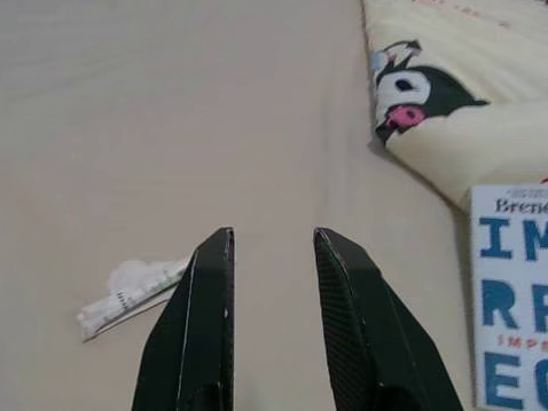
- Which of point (149, 403) or point (517, 387) is the shorter distance from the camera?
- Point (149, 403)
- How far back from the lens is the book at (541, 302)?
- 15.8 inches
- Camera-wise, point (257, 179) or point (427, 45), which is closer?
- Point (257, 179)
- How far off is point (389, 319) from whoever took this picture?
- 3.1 inches
- Could you estimate how far point (8, 337) is from the camera?
- 15.2 inches
- Distance of point (86, 338) from camera < 40 inches?
- Yes
- How far does point (8, 337) sit from the book at (541, 302)?
- 17.5 inches
